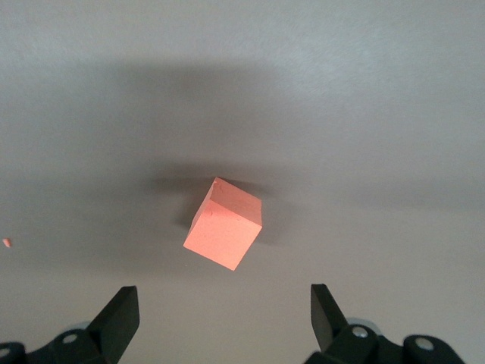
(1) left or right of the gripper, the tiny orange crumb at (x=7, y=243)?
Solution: Left for the tiny orange crumb at (x=7, y=243).
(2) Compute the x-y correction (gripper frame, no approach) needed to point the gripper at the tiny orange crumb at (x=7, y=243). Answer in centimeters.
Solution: Go 29.5cm left and 4.2cm down.
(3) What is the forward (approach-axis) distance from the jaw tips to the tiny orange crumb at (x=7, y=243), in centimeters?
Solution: It's 21.2cm.
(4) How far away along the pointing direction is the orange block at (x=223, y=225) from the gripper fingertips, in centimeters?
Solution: Still 12.4cm.
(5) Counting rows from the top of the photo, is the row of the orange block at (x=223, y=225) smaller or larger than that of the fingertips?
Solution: The row number is smaller for the orange block at (x=223, y=225).
